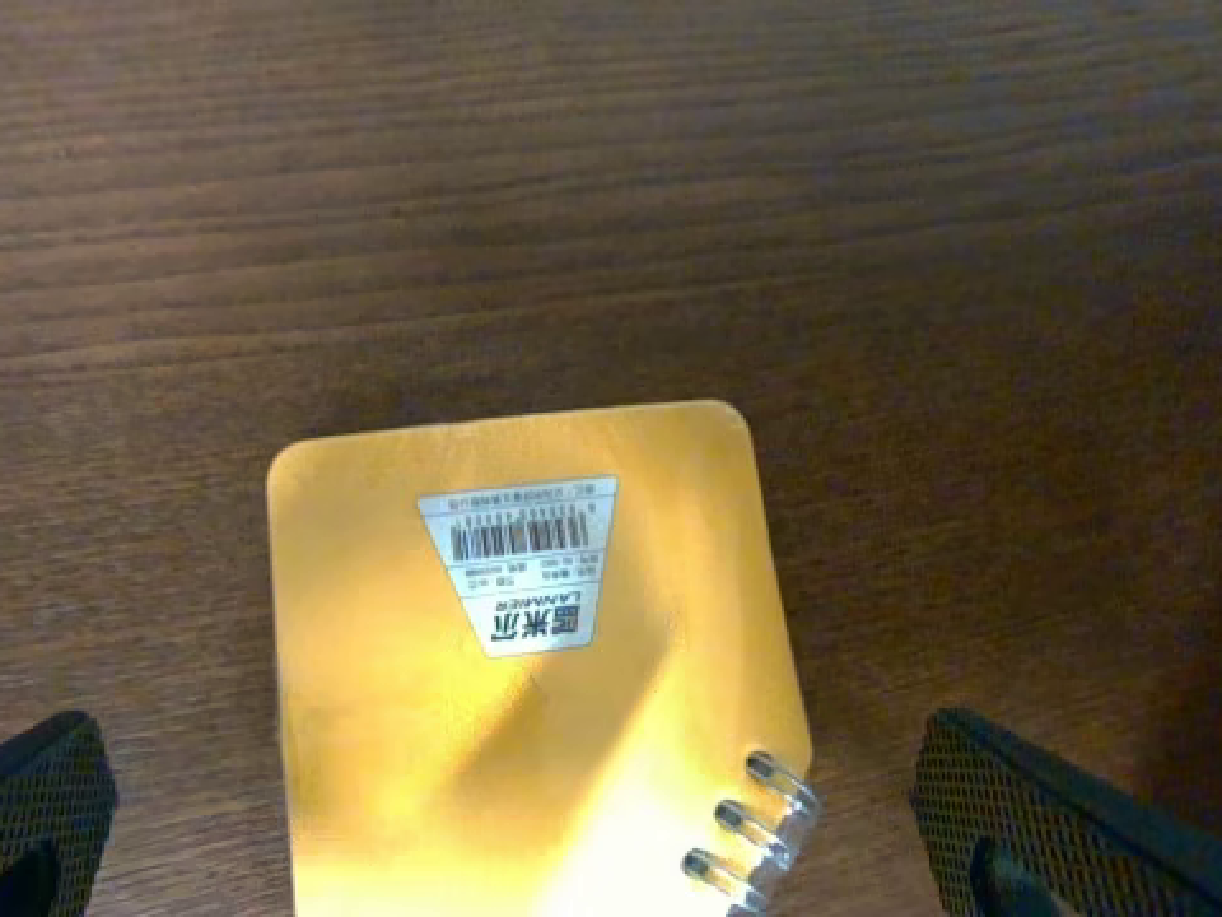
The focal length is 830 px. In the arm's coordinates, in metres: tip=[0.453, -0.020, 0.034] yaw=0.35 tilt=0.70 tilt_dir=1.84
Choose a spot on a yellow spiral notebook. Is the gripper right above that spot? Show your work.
Yellow spiral notebook: at (523, 666)
Where the gripper would land: (503, 732)
Error right in the image ≈ 0.003 m
Error up in the image ≈ 0.009 m
Image right, in the arm's axes = (cos(yaw), sin(yaw)) = (cos(0.35), sin(0.35)) = (0.939, 0.343)
Image up, in the arm's axes = (-sin(yaw), cos(yaw)) = (-0.343, 0.939)
Move = error right * image right + error up * image up = 0.003 * (0.939, 0.343) + 0.009 * (-0.343, 0.939) = (0.000, 0.009) m
Target = tip + move = (0.453, -0.020) + (0.000, 0.009) = (0.453, -0.011) m
Distance to move = sqrt(0.000^2 + 0.009^2) = 0.009 m
Lined up (within 0.02 m)? 0.009 < 0.02, so yes
